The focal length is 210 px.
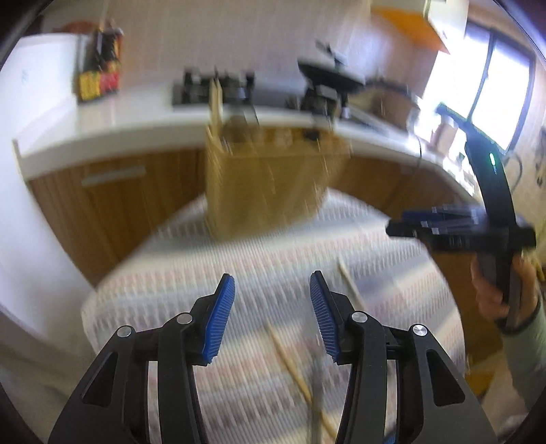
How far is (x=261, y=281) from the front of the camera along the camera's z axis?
26.2cm

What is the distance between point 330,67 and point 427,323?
0.76 m

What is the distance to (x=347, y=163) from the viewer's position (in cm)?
57.5

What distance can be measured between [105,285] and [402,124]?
1.39 m

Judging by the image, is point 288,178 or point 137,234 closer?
point 288,178

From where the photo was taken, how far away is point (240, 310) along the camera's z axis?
0.23m

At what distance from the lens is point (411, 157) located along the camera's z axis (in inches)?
26.29

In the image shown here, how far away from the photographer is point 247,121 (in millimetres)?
233

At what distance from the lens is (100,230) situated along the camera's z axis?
37.9cm

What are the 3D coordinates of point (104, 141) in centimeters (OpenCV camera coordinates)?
(-28.5, -14.4, 24.9)

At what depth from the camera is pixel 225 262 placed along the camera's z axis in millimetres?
269

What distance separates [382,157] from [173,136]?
62.9 centimetres

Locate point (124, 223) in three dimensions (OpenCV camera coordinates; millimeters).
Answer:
(-349, -7, 404)

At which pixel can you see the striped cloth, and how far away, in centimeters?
(239, 260), 27.7 centimeters

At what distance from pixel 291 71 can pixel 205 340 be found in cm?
109.5

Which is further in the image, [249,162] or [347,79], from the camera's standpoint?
[347,79]

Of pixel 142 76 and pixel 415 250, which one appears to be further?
pixel 142 76

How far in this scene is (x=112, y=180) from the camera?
0.32 metres
